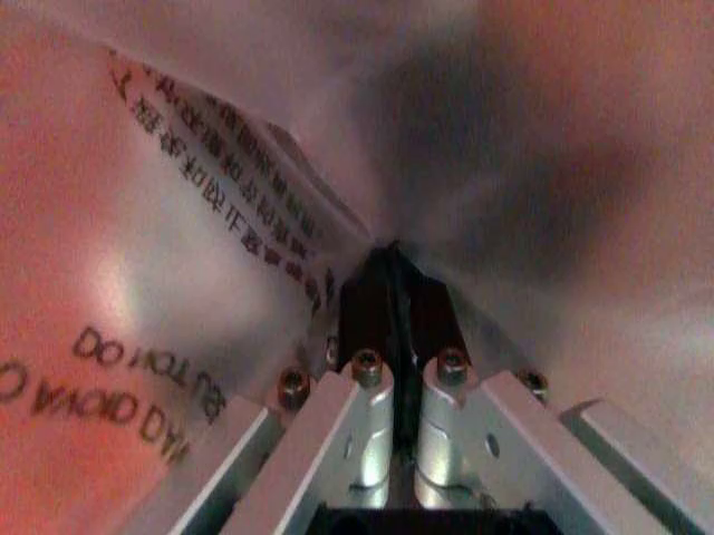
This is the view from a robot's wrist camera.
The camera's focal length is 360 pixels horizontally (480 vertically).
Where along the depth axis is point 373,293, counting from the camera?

11.4 centimetres.

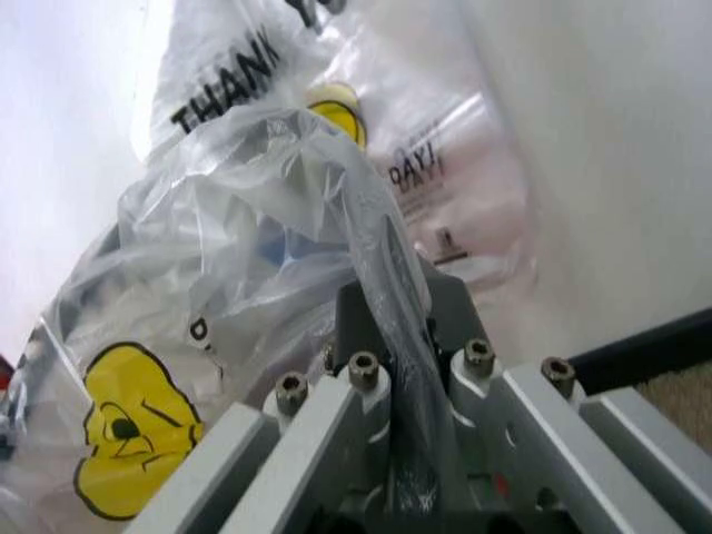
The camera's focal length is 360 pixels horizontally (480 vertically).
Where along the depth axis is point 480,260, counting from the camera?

31.4 centimetres.

